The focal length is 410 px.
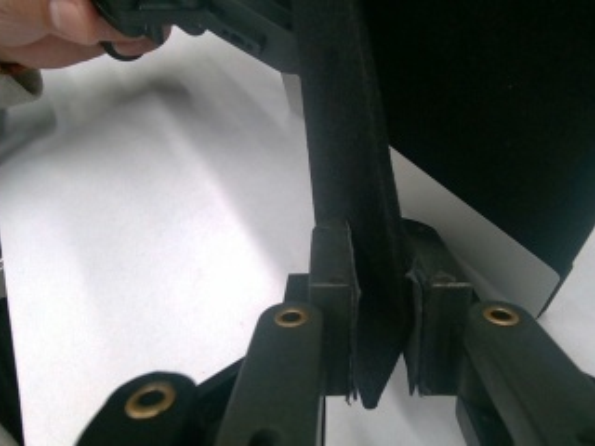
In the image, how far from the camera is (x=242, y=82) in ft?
0.812

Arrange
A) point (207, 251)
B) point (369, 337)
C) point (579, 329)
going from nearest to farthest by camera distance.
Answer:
point (369, 337)
point (579, 329)
point (207, 251)

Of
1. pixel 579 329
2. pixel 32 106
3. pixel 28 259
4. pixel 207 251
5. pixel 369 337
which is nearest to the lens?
pixel 369 337

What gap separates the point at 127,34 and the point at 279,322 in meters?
0.187

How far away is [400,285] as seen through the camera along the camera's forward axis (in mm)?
80

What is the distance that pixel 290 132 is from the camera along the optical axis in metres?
0.211

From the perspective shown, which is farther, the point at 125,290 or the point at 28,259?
the point at 28,259

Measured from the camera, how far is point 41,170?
255 millimetres

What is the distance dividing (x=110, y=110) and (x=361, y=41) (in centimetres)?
23.1

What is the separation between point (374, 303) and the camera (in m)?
0.087

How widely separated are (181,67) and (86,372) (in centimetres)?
19.4

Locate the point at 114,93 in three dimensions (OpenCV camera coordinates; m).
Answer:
(-0.121, -0.086, 0.280)

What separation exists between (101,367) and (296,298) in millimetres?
124

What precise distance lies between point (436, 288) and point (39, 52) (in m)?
0.258

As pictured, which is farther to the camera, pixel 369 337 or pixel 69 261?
pixel 69 261

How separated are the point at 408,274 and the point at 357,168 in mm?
26

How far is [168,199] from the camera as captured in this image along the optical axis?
210 millimetres

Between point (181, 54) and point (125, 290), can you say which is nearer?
point (125, 290)

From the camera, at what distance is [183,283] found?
179 millimetres

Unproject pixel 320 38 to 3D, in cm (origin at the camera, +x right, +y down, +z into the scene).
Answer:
(0.6, -4.3, 9.4)

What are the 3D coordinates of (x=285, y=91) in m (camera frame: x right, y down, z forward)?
(-0.006, -0.074, 0.230)

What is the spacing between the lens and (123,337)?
0.173 m

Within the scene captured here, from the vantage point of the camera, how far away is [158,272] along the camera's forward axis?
0.186m
